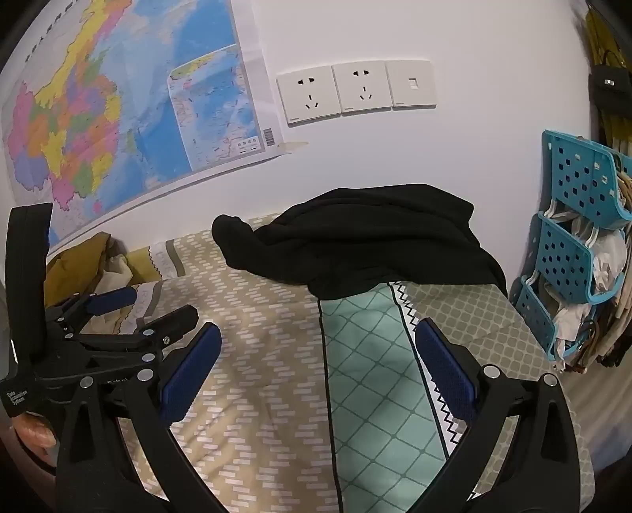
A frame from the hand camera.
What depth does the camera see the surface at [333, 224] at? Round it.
Approx. 30 cm
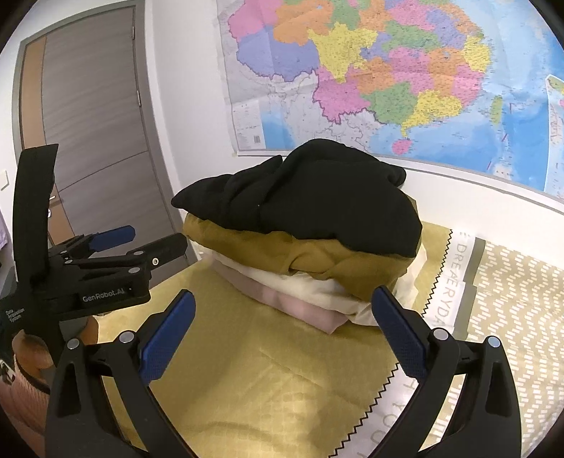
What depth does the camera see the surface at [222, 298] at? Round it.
Approx. 33 cm
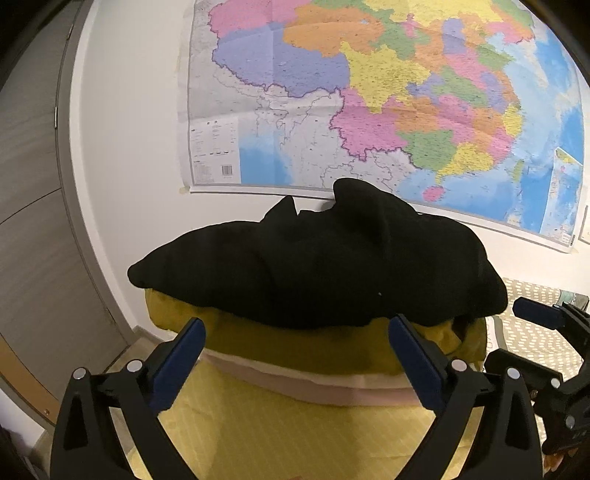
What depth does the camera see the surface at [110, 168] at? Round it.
Approx. 57 cm
